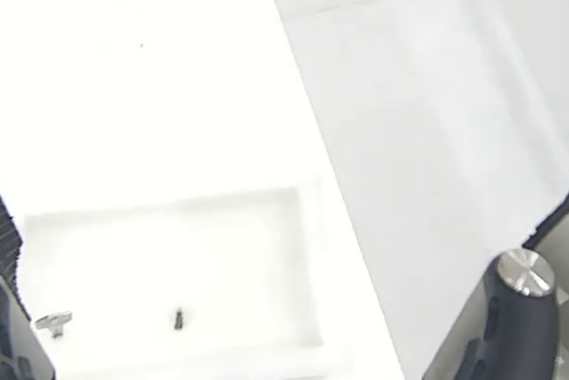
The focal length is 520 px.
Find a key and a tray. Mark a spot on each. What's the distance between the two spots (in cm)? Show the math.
Key: pixel (58, 325), depth ~ 39.1 cm
Tray: pixel (241, 267), depth ~ 42.0 cm
Difference in the image plane ~ 14.1 cm
Depth difference = 42.0 - 39.1 = 2.9 cm
Total distance = sqrt(difference in the image plane**2 + depth difference**2) = sqrt(14.1**2 + 2.9**2) = 14.4 cm
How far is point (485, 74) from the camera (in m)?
1.244
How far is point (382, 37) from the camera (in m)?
1.238
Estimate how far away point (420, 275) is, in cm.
107.2
